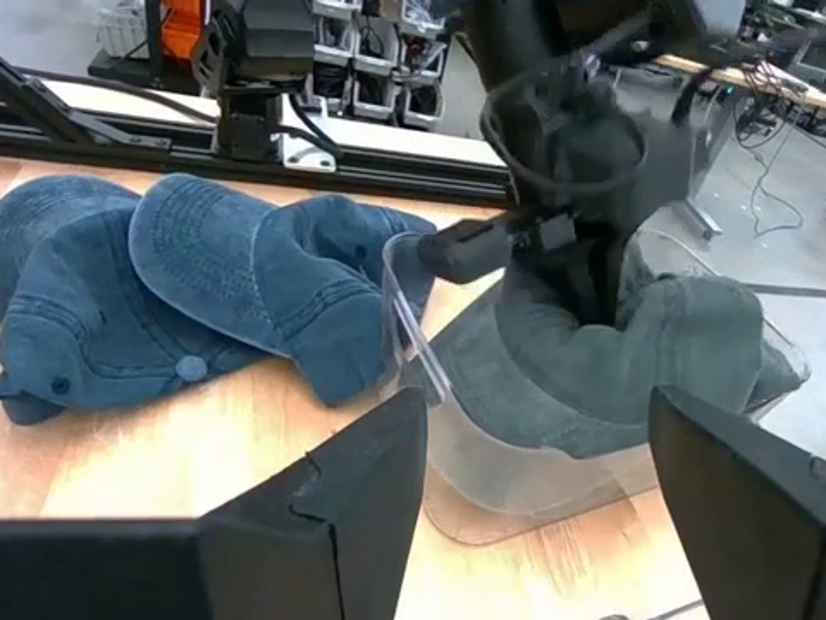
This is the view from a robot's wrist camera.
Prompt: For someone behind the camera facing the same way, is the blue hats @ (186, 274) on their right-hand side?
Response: No.

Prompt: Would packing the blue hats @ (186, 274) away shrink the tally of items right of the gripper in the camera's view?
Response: No.

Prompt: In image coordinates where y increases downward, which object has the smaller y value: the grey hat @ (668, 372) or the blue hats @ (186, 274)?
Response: The blue hats.

